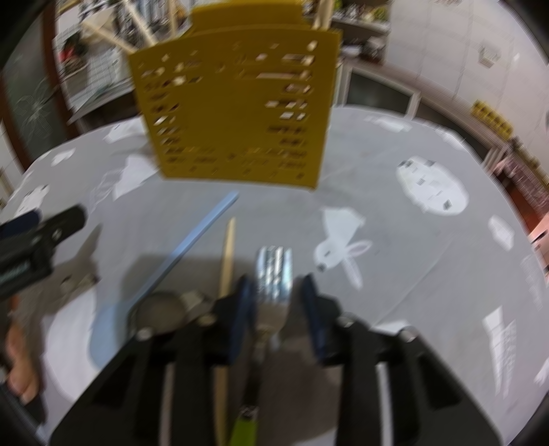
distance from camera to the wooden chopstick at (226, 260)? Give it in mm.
135 mm
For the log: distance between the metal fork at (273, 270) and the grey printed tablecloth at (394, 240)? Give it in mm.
98 mm
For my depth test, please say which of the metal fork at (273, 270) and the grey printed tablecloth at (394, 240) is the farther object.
the grey printed tablecloth
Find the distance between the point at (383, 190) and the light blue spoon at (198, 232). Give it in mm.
165 mm
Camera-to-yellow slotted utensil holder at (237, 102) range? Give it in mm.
127 mm
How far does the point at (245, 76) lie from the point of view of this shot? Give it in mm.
110 mm
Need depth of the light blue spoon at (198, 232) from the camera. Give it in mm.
147 mm
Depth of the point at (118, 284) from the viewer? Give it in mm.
118 mm
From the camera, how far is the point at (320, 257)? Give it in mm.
138 mm
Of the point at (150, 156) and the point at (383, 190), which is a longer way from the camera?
the point at (150, 156)
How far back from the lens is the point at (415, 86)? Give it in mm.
725 mm
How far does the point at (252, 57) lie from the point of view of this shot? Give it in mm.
100 mm
